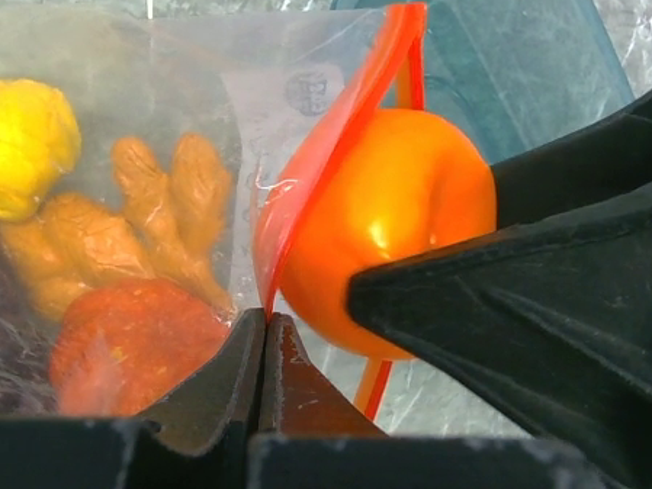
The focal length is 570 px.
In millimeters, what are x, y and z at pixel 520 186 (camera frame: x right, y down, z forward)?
(70, -21, 208)

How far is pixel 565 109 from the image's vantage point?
54.1cm

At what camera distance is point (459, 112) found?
46.7 centimetres

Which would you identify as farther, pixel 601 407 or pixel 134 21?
pixel 134 21

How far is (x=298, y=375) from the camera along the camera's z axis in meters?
0.099

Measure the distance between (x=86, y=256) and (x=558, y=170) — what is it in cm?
20.0

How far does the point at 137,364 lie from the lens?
22.6 centimetres

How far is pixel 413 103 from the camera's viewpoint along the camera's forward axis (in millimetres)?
200

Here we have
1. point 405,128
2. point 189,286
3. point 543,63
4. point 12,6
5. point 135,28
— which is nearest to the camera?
point 405,128

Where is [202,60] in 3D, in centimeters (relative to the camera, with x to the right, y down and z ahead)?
(-7.5, -11.2, 34.3)

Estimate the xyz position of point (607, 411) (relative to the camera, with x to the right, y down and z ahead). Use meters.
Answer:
(0.063, 0.037, 0.128)

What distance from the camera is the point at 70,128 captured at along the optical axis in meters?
0.263

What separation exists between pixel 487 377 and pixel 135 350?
0.150 m

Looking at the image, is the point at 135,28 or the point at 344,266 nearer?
the point at 344,266

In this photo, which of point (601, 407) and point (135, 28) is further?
point (135, 28)

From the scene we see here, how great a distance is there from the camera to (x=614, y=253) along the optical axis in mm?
118

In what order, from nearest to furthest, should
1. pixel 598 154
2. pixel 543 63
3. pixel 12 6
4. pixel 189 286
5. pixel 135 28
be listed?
pixel 598 154, pixel 189 286, pixel 12 6, pixel 135 28, pixel 543 63

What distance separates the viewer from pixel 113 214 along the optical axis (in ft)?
0.879

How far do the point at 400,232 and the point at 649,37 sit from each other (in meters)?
0.611

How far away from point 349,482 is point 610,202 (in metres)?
0.109

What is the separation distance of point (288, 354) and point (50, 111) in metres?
0.203

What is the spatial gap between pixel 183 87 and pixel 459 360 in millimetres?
259

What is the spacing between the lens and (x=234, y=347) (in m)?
0.113
